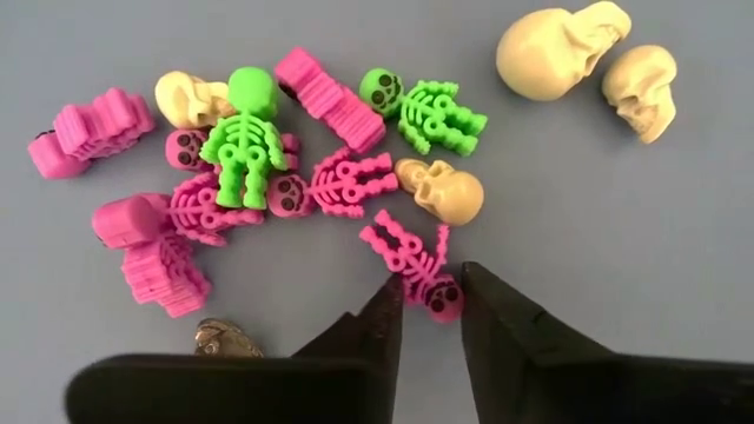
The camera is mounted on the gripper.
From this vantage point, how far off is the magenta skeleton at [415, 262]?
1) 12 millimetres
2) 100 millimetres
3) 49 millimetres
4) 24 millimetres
2
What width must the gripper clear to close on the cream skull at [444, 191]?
13 millimetres
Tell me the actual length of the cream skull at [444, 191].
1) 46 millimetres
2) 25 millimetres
2
